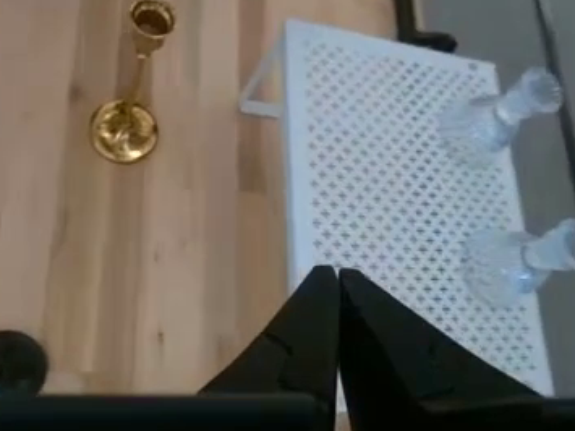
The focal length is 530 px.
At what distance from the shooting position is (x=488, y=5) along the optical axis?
213.7 cm

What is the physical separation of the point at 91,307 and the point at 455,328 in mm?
309

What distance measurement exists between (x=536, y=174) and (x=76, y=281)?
6.218 feet

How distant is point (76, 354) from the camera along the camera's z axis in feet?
1.487

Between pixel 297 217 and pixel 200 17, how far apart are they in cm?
31.7

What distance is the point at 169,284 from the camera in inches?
19.49

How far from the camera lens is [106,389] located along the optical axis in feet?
1.495

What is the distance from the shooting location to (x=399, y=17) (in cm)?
70.0

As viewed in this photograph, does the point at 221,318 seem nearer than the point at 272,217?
Yes

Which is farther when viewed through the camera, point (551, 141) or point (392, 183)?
point (551, 141)

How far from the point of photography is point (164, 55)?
1.833 ft

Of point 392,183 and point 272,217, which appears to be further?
point 272,217

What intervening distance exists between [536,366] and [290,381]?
0.439m

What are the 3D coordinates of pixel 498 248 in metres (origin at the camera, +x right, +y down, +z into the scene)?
(0.177, 0.028, 0.443)

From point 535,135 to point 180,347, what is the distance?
191.9 centimetres

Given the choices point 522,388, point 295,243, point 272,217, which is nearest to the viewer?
point 522,388

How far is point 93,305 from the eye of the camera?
0.467 meters

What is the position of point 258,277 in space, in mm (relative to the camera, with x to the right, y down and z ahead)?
(-29, 62, 529)

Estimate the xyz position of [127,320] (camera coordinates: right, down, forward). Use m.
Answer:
(-0.143, 0.093, 0.474)

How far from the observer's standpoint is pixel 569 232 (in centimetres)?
37.0

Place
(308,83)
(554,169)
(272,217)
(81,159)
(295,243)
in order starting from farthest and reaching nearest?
(554,169), (272,217), (81,159), (308,83), (295,243)

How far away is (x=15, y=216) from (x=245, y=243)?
0.211 metres

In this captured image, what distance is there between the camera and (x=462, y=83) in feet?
1.637
